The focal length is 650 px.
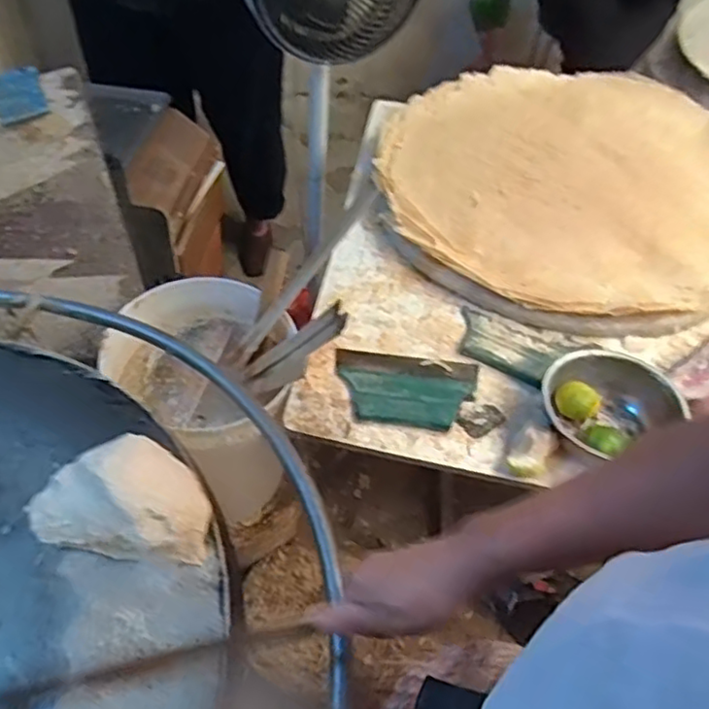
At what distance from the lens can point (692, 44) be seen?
1.98 m

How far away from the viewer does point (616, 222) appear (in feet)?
3.56

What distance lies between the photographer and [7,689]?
1.472 feet

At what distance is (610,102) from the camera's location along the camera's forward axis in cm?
128.6

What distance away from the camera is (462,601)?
17.56 inches

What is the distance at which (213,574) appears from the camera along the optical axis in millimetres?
527

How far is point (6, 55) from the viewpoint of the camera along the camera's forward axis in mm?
1385

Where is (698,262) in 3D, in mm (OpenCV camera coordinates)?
(491, -128, 1018)

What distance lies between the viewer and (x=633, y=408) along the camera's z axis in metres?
0.88

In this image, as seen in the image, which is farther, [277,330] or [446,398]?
[277,330]

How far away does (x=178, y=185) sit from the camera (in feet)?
4.68

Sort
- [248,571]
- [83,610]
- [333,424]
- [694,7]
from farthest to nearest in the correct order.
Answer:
[694,7] > [248,571] > [333,424] > [83,610]

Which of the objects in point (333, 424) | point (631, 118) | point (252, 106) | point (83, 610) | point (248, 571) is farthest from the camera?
point (252, 106)

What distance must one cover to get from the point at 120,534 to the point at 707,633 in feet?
1.36

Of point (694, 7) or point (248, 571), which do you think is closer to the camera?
point (248, 571)

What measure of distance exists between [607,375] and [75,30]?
1410 millimetres

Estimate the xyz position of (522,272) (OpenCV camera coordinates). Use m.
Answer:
(0.246, -0.120, 1.021)

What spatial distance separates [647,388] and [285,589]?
2.233ft

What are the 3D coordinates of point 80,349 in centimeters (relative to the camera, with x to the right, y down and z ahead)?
(-48.1, -0.9, 108.6)

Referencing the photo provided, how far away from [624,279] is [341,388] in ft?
1.50

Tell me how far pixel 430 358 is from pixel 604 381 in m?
0.22

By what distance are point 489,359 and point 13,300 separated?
0.63 m

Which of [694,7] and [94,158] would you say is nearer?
[94,158]
